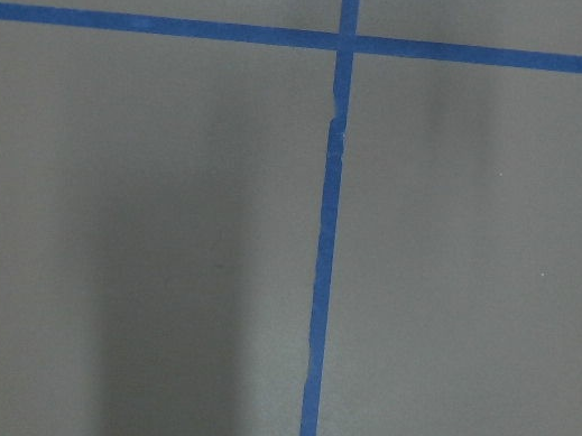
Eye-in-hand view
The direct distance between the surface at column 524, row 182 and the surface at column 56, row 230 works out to 28 cm.
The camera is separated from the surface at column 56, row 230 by 32 cm.
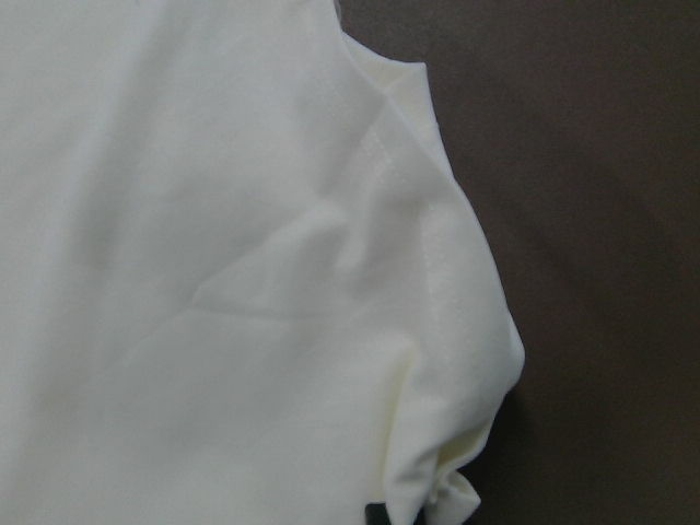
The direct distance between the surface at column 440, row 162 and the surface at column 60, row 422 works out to 17 cm.
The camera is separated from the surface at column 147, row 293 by 19 cm.
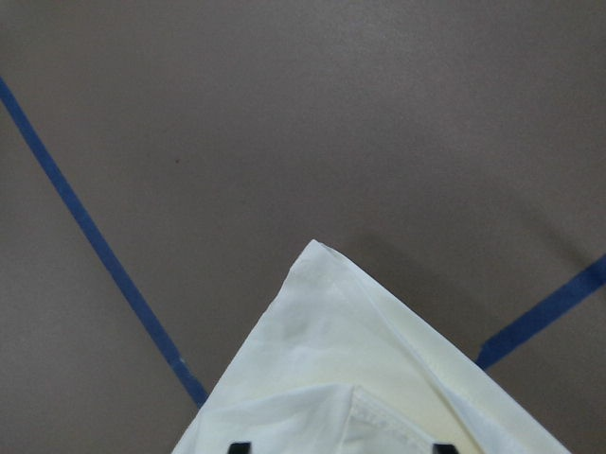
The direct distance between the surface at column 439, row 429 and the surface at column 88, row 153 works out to 26 cm.
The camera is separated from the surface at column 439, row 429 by 20 cm.
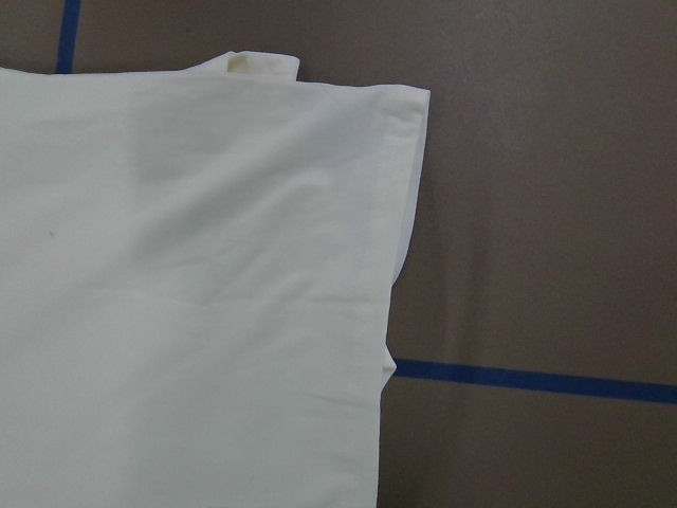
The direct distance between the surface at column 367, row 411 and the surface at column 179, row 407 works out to 10 cm.
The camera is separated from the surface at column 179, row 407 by 27 cm.
